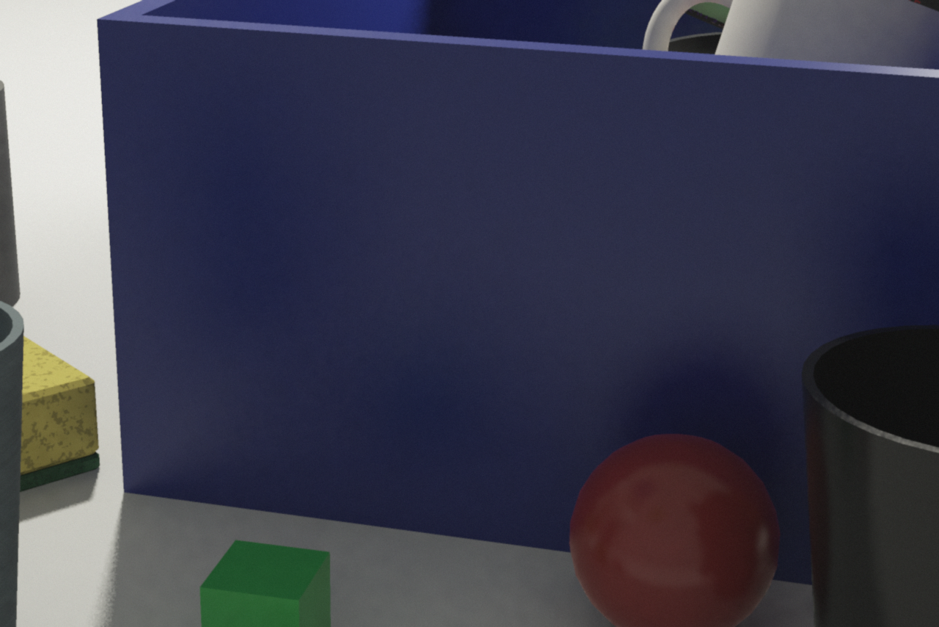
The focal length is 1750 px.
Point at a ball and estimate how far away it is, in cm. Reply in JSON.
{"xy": [674, 535], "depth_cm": 50.1}
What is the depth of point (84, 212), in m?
0.94
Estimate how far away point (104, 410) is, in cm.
69.3
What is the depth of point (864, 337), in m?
0.49
